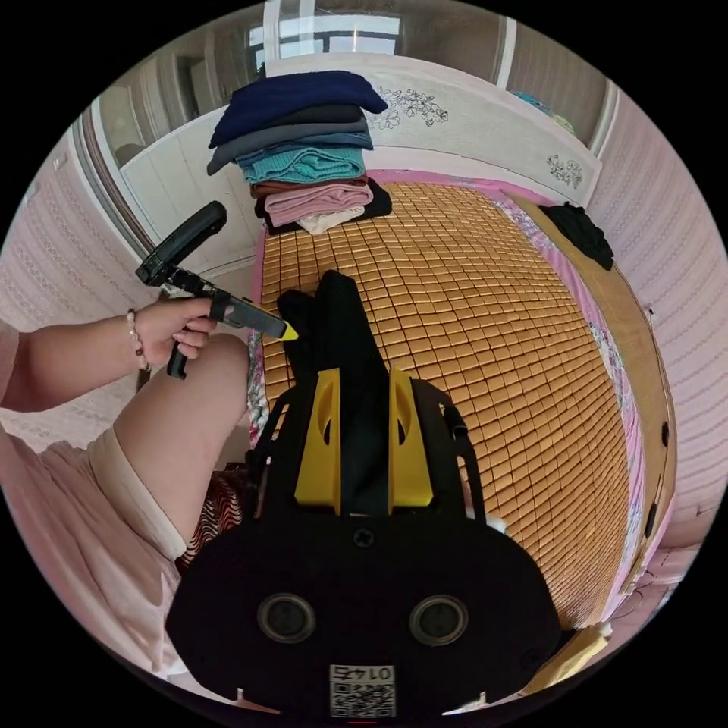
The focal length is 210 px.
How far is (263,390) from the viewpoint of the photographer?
13.29 inches

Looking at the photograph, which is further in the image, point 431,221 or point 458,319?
point 431,221

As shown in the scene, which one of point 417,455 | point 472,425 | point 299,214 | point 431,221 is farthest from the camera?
point 431,221

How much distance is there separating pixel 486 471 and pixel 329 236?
1.998 ft

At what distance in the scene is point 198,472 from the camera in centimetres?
26.7

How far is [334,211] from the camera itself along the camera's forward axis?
43.6 cm

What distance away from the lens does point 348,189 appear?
1.295 feet

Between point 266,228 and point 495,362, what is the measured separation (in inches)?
25.74

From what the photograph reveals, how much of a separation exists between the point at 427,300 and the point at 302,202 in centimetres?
37.2

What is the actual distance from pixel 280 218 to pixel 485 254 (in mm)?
544

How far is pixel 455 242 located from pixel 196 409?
699 mm

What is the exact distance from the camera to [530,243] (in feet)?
1.798

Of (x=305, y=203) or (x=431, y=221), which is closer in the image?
(x=305, y=203)

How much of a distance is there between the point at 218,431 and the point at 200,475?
8.6 cm

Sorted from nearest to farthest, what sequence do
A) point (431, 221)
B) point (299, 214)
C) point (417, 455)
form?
1. point (417, 455)
2. point (299, 214)
3. point (431, 221)

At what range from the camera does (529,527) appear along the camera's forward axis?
0.911ft

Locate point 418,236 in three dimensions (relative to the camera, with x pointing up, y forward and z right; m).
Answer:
(0.359, 0.491, 0.138)

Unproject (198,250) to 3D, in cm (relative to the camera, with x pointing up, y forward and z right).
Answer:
(75.4, 95.5, -105.6)

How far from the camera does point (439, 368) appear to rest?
0.360m

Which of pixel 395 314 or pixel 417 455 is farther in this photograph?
pixel 395 314

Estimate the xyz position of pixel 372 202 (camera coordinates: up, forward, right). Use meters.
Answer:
(0.440, 0.453, 0.015)

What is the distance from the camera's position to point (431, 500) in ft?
0.189

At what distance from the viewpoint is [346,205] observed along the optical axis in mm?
428
